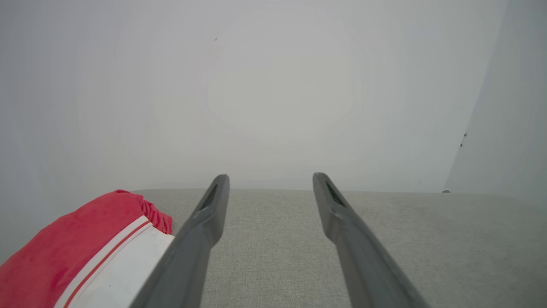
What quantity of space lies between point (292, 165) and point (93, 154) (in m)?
0.550

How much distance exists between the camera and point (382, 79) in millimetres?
582

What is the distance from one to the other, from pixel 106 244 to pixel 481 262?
0.497 metres

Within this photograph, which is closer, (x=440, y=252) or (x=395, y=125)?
(x=440, y=252)

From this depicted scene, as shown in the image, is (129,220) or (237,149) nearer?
(129,220)

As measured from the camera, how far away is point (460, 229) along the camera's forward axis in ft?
1.119

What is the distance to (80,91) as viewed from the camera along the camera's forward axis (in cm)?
48.8

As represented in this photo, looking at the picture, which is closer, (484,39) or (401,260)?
(401,260)

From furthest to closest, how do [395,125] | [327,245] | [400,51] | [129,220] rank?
[395,125] → [400,51] → [327,245] → [129,220]

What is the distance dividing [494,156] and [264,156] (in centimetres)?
77.0

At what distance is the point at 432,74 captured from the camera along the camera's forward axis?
596 mm

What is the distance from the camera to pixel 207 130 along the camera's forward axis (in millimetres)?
565

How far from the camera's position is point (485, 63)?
0.602 meters

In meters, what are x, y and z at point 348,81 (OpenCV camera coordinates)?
(0.209, -0.182, 0.572)

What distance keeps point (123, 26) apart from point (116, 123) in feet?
0.759

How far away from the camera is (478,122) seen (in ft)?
2.117

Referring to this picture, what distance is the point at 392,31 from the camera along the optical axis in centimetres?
53.9

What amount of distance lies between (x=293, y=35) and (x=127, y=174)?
0.580m

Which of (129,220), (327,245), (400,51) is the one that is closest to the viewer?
(129,220)

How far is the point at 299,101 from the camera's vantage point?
1.876 feet

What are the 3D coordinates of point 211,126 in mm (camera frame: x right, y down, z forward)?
(-163, -59, 563)

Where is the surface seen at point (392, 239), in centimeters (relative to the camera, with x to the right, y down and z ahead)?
(18.5, 14.0, 31.8)

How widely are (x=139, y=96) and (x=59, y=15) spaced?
0.231m
